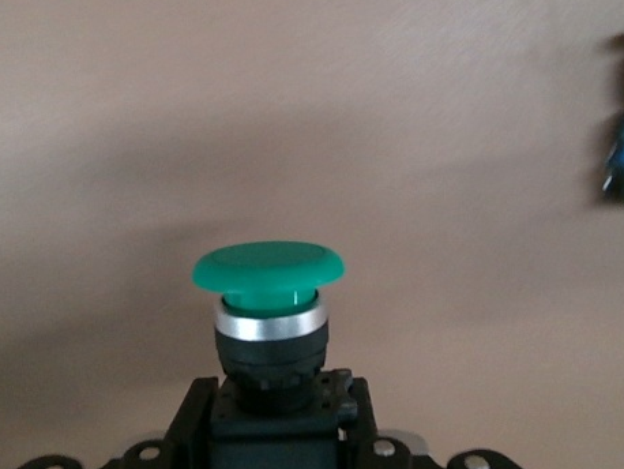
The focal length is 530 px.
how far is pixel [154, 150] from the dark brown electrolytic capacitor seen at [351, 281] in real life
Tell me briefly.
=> I don't see any dark brown electrolytic capacitor in this image.
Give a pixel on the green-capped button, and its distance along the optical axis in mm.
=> [270, 308], 127 mm
